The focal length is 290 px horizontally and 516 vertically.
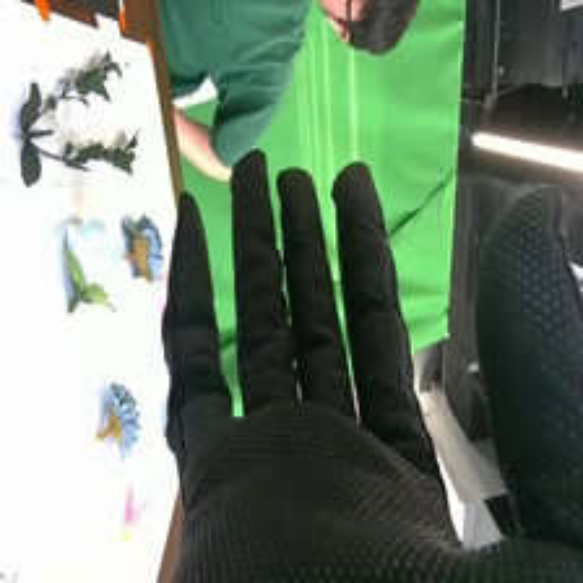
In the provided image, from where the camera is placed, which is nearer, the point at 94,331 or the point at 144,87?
the point at 94,331

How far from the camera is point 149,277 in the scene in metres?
0.291

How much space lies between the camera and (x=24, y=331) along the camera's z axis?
0.563ft

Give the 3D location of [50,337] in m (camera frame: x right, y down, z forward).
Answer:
(-0.158, 0.017, 0.189)

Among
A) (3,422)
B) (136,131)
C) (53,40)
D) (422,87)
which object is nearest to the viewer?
(3,422)

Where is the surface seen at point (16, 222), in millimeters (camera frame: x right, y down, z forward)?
(-165, -22, 173)

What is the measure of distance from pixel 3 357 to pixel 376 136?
131.1 cm

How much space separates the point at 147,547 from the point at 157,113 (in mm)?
297

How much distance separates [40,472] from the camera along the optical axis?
0.173 meters

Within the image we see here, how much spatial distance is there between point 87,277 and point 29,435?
0.065 meters

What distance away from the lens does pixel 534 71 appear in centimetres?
177.4

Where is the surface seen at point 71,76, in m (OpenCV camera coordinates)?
(-0.177, -0.095, 0.231)

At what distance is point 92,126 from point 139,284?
0.312 feet

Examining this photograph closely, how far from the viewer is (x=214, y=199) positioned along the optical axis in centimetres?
132.9

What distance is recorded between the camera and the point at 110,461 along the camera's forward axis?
235mm

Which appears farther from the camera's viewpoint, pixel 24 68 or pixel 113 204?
pixel 113 204

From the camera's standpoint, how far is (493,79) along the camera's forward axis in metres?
2.041

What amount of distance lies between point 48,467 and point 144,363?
0.124m

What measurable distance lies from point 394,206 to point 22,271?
4.365 feet

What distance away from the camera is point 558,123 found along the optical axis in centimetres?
157.7

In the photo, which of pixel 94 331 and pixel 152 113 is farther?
pixel 152 113

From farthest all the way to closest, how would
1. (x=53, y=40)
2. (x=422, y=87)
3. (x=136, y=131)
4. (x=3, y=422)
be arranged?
(x=422, y=87), (x=136, y=131), (x=53, y=40), (x=3, y=422)

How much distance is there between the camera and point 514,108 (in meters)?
1.830
